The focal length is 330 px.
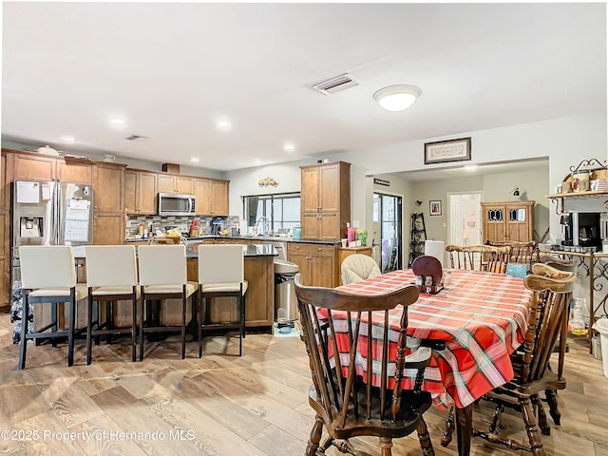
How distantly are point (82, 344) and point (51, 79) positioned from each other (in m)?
2.43

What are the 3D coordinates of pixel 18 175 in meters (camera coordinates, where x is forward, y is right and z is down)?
(4.54, -3.91, -0.72)

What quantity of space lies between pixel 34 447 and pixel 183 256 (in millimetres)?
1527

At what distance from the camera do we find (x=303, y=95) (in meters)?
3.07

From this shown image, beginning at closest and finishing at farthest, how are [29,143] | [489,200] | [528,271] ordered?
[528,271], [29,143], [489,200]

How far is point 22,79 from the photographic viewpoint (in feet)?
8.87

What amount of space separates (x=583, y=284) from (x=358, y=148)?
11.1 feet

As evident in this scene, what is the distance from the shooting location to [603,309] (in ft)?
11.3

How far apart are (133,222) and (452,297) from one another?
606 centimetres

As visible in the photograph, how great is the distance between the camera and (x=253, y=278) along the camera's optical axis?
3.61m

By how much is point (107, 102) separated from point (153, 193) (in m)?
3.24

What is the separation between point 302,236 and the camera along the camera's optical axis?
18.9ft

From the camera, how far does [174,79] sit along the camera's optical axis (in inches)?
107

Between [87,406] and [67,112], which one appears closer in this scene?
[87,406]

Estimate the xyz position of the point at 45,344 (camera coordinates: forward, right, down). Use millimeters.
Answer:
(3234, -2532, 1138)

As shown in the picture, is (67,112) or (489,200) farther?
(489,200)

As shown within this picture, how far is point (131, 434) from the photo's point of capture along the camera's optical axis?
1873 mm

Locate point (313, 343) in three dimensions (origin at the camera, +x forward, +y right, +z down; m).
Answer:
(1.31, 0.04, 0.46)

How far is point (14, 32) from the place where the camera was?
2.07 m

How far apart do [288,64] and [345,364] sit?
2.09 m

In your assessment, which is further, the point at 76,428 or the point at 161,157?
the point at 161,157

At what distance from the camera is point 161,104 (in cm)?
329

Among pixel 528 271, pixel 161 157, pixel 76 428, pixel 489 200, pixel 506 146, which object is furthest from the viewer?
pixel 489 200
